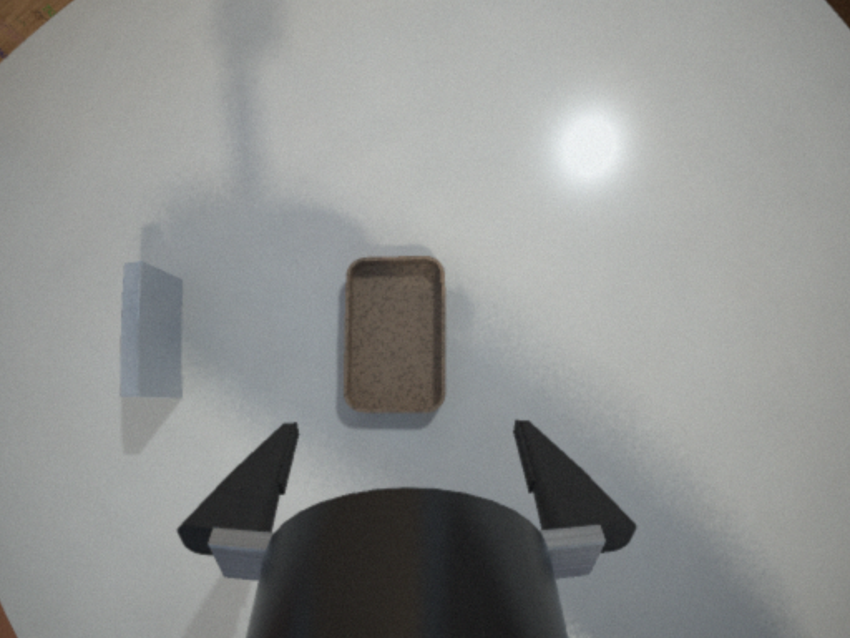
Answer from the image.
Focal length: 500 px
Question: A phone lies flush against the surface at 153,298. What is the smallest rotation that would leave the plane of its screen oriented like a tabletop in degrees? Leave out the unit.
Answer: 90

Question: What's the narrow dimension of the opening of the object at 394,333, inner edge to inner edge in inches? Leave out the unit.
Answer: 1.5

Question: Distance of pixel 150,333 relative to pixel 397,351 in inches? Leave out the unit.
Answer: 4.3

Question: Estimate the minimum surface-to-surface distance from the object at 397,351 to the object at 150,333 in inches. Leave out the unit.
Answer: 3.2

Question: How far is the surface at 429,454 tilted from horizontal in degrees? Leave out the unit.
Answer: 0

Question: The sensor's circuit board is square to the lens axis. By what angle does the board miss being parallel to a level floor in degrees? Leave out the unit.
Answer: 10

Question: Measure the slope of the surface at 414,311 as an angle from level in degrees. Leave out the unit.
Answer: 0

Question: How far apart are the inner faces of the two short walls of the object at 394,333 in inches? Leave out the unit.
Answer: 2.5

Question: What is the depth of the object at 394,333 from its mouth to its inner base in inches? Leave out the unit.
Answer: 0.3

